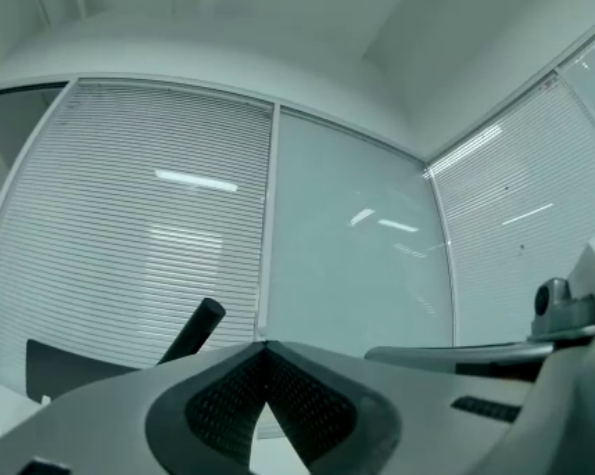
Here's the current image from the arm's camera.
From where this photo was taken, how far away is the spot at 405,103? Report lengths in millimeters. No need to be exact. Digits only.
1741
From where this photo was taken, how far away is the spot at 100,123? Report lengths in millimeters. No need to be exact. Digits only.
658
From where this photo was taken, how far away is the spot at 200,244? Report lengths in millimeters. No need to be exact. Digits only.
729
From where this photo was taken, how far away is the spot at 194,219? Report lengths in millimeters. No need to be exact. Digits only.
746
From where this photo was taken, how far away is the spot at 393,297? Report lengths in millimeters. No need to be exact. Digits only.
1026
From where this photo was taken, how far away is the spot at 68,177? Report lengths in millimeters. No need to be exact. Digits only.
545
